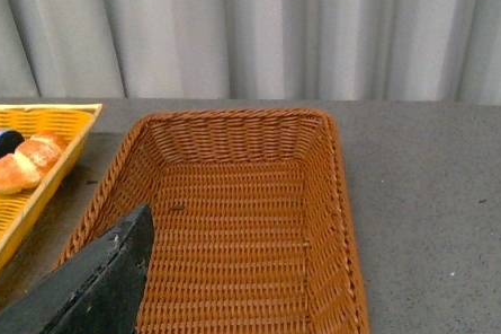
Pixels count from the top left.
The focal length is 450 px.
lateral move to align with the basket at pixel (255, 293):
Left: 4.1 centimetres.
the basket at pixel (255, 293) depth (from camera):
39.4 centimetres.
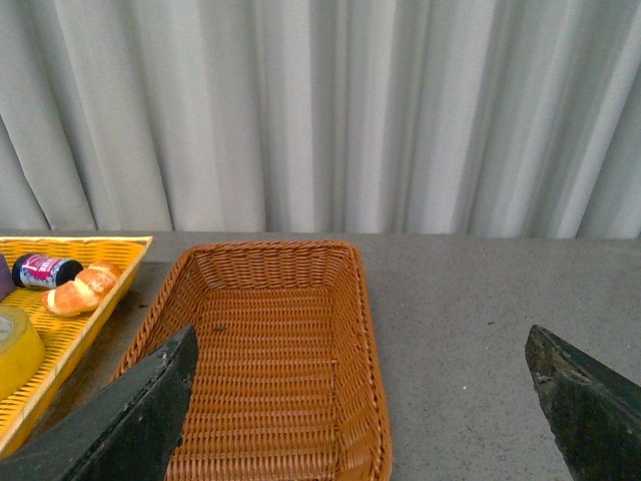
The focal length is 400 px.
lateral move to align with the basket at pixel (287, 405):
Left: 4.1 centimetres.
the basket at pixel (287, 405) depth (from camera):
39.4 centimetres.
